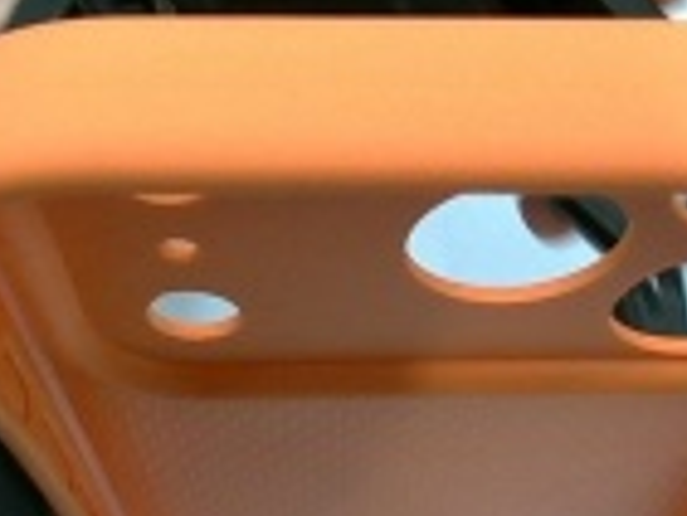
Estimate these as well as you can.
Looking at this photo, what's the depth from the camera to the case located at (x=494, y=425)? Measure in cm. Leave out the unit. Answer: 8.7
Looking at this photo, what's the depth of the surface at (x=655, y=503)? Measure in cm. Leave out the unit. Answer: 10.1
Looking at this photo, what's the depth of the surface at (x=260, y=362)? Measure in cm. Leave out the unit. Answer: 8.2
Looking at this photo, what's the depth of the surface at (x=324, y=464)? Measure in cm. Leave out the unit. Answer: 9.3
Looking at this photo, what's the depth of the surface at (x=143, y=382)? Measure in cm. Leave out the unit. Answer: 8.1
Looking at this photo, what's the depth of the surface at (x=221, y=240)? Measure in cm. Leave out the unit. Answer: 6.8
